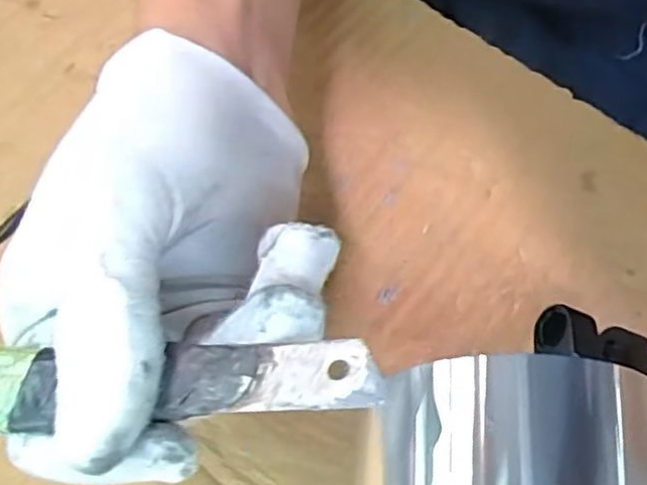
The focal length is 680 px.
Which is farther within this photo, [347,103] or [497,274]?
[347,103]

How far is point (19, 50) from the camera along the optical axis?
33.8 cm

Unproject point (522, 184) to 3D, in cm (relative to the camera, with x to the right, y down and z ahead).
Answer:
(8.0, -2.3, 26.6)

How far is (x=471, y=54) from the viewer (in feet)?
0.96

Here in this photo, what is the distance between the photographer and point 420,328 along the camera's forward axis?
251mm

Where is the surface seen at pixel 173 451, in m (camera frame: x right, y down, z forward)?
(-0.033, 0.047, 0.161)

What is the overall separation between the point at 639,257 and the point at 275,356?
0.501ft

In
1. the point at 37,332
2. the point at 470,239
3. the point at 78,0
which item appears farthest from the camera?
the point at 78,0

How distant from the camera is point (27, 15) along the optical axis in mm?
345

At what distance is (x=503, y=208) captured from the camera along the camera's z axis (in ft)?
0.86

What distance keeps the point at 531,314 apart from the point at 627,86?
0.14 meters

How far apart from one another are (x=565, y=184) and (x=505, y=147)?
0.03 m

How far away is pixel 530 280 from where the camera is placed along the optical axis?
0.25 m

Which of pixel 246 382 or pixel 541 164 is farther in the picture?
pixel 541 164

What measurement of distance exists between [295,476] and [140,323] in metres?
0.10

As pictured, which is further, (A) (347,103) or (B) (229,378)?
(A) (347,103)

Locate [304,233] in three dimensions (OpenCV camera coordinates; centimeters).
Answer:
(-0.4, -0.2, 18.8)

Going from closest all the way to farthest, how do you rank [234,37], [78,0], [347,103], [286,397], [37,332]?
1. [286,397]
2. [37,332]
3. [234,37]
4. [347,103]
5. [78,0]

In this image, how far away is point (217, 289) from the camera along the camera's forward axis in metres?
0.22

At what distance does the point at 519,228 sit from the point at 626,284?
46 mm

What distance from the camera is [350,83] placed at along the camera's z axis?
300 mm

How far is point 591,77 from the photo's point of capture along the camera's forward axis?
1.061ft

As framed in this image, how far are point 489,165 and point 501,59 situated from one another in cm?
5.2
